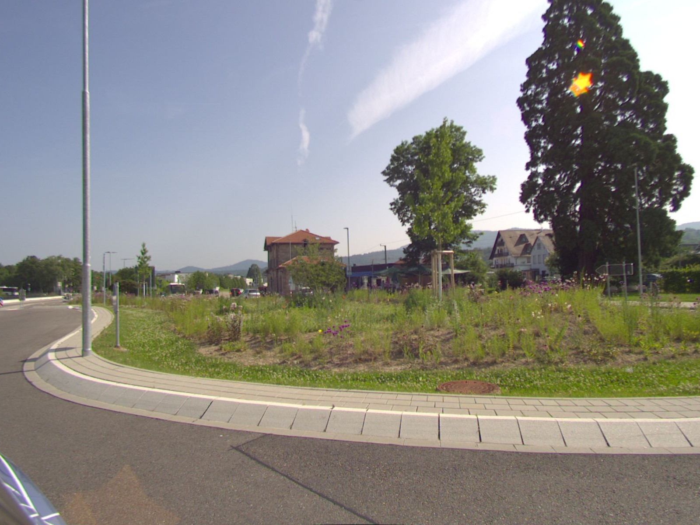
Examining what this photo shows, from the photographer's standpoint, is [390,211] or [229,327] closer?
[229,327]

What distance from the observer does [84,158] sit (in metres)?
7.72

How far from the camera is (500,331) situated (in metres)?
7.88

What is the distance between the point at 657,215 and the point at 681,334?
28.8m

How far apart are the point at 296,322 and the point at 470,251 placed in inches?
1404

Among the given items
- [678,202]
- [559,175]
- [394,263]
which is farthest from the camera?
[394,263]

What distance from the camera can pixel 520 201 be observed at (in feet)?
127

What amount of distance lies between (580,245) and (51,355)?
4267cm

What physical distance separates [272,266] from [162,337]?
64410 mm

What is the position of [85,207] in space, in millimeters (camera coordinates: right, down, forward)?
(-4579, -926, 7684)

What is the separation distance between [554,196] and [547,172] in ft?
22.0

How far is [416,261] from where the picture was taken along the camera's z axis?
126 ft

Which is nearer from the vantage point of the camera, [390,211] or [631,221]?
[631,221]

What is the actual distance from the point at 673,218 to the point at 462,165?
87.6ft

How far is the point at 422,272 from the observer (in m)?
40.0

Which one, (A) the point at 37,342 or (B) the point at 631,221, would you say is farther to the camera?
(B) the point at 631,221

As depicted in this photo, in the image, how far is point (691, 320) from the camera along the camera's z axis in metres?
8.89

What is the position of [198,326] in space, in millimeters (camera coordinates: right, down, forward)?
(-4251, 1743, 12388)

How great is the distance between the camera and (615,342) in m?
7.13

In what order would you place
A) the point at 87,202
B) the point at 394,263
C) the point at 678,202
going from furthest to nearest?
1. the point at 394,263
2. the point at 678,202
3. the point at 87,202

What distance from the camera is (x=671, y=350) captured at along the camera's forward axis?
7.43 metres

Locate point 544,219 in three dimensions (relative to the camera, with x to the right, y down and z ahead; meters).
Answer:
(18.14, -3.90, 40.30)

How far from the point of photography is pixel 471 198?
4150 centimetres
